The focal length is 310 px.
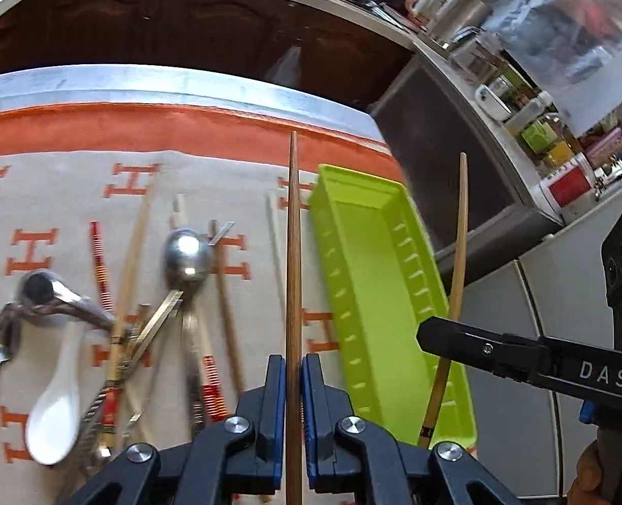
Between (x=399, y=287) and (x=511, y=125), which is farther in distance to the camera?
(x=511, y=125)

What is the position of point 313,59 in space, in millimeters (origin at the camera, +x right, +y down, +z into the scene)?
(17, -582, 808)

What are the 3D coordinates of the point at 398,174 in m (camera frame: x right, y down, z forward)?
(0.134, -0.122, 0.458)

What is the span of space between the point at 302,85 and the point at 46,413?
3.283 ft

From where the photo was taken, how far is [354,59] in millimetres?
834

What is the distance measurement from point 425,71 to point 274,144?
693 mm

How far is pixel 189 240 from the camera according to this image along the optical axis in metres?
0.236

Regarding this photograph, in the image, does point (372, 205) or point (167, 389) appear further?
point (372, 205)

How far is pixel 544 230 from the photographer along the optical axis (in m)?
0.553

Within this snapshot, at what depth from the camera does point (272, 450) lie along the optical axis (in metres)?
0.066

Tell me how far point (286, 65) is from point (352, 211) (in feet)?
2.166

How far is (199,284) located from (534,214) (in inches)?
25.24

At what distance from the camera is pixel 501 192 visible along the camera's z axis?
1.956ft

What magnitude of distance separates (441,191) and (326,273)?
0.589m

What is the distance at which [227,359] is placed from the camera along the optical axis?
220 mm

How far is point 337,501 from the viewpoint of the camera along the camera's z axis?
19.5 centimetres

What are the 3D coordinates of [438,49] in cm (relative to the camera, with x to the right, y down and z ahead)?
(43.9, -69.8, 83.1)

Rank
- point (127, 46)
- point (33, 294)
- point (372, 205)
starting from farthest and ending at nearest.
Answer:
point (127, 46) → point (372, 205) → point (33, 294)

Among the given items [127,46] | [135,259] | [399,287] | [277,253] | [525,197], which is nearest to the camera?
[135,259]

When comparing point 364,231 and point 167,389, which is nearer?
point 167,389

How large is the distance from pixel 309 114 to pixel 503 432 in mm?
718

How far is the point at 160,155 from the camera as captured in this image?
0.922ft

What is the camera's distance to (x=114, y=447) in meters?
0.147
